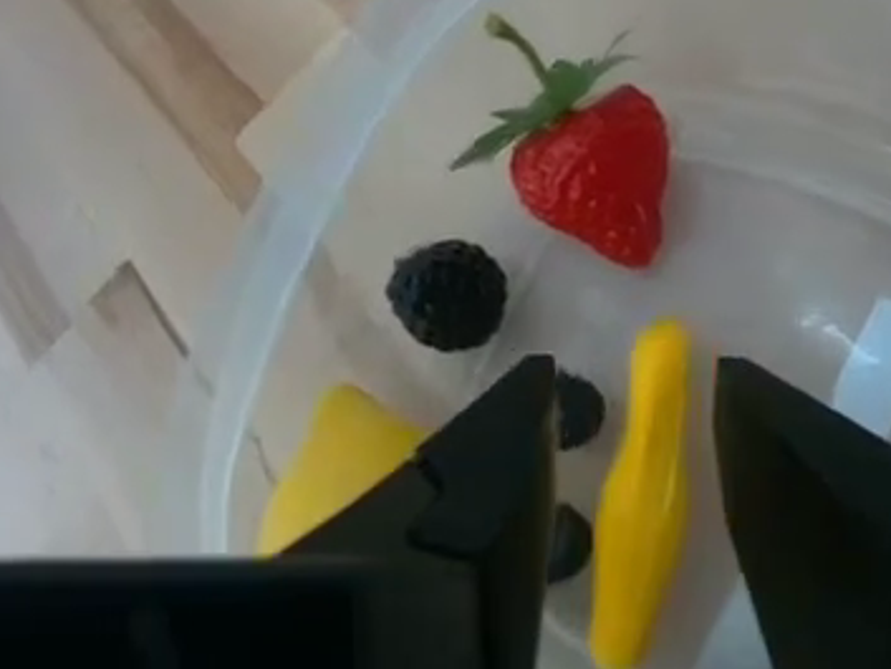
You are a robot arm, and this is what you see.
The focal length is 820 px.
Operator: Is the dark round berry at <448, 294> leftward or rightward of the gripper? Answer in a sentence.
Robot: To grasp the dark round berry at <448, 294>, the jaws have to slide left.
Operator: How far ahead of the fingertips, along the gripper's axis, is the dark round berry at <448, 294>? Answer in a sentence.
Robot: Along the gripper's pointing direction, the dark round berry at <448, 294> lies ahead of the fingertips by 4.4 centimetres.
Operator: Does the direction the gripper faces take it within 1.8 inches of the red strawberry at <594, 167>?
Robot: yep
